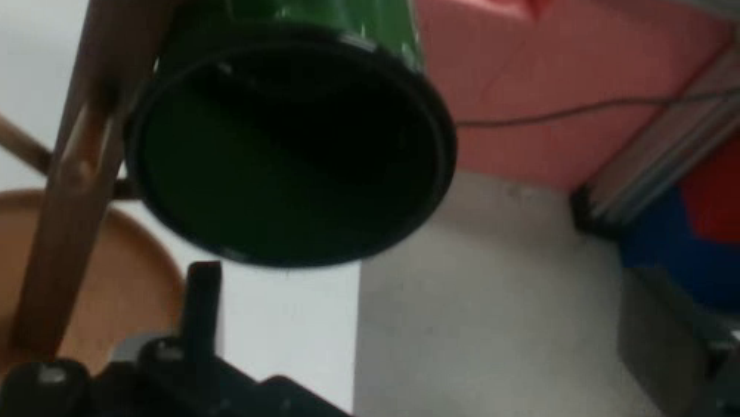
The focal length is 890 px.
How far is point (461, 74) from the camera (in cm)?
133.3
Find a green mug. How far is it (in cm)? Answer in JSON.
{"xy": [291, 144], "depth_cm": 31.1}
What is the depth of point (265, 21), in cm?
21.9
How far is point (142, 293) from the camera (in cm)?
46.4
